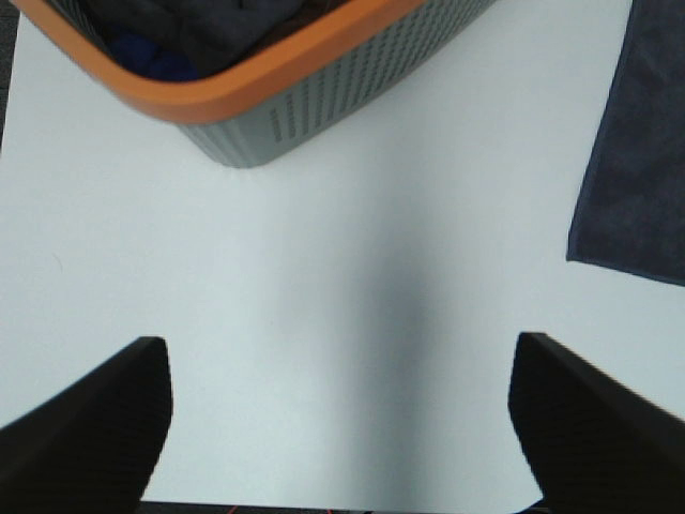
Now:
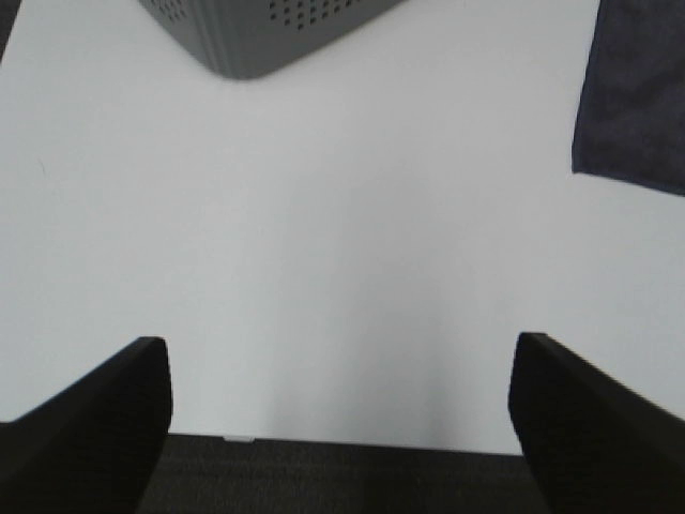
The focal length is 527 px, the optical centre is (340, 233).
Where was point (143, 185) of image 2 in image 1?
[160, 286]
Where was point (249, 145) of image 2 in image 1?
[258, 240]
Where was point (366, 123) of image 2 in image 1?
[370, 213]
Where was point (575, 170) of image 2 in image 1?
[569, 258]
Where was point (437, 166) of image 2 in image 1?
[437, 259]
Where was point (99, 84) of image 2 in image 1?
[104, 174]
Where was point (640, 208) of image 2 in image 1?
[625, 300]
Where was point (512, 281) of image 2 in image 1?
[500, 375]
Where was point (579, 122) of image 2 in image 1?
[578, 210]
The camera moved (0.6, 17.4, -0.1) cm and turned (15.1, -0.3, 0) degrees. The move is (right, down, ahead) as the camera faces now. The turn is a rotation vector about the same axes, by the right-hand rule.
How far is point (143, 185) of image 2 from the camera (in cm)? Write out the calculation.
Same point in image 1: (160, 286)
Lens distortion: small
Without the rotation = (160, 286) rotated by (-15.1, 0.3, 0) degrees = (152, 433)
Disparity in y = 433 − 185 = 248 px
Pixels from centre = 433 − 233 = 200 px
Depth = (focal length × move down − pixels from centre × move ahead) / disparity = (527 × 17.4 − 200 × (-0.1)) / 248 = (9169.8 − (-20)) / 248 = 9189.8 / 248 = 37.1 cm
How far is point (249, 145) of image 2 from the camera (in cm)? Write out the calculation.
Same point in image 1: (258, 240)
Lens distortion: small
Without the rotation = (258, 240) rotated by (-15.1, 0.3, 0) degrees = (258, 383)
Disparity in y = 383 − 145 = 238 px
Pixels from centre = 383 − 233 = 150 px
Depth = (focal length × move down − pixels from centre × move ahead) / disparity = (527 × 17.4 − 150 × (-0.1)) / 238 = (9169.8 − (-15)) / 238 = 9184.8 / 238 = 38.6 cm
